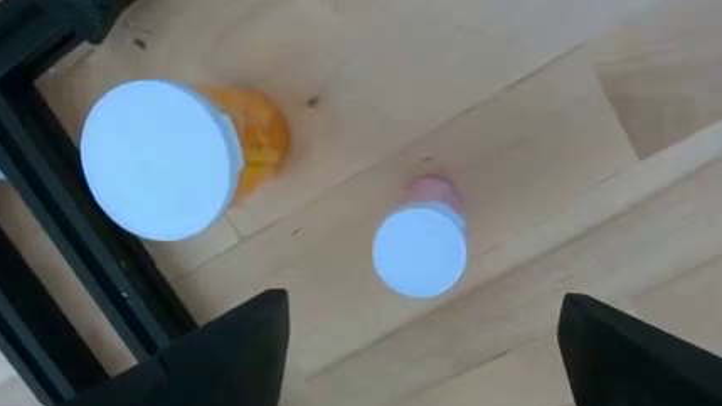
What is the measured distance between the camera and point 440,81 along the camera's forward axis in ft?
0.66

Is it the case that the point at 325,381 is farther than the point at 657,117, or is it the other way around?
the point at 325,381

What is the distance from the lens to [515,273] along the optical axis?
210mm

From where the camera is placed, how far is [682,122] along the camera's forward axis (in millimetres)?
188

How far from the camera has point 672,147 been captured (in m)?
0.19

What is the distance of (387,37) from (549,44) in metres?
0.06

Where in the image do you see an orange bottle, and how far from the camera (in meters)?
(179, 154), 0.151 meters

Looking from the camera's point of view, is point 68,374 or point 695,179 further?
point 68,374

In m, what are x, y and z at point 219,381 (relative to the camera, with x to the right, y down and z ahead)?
(-0.019, 0.024, 0.072)

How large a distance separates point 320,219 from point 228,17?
84mm

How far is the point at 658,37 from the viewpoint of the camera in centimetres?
18.4

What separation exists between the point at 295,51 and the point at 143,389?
162 millimetres

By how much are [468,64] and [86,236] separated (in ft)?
0.53

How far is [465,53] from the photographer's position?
0.644ft

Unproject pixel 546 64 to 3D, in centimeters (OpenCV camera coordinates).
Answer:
(6.6, -4.9, 19.2)

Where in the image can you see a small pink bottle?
(421, 241)

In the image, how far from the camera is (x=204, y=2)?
209 mm

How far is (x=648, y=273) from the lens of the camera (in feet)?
0.66

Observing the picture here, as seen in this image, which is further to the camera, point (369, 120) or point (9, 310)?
point (9, 310)
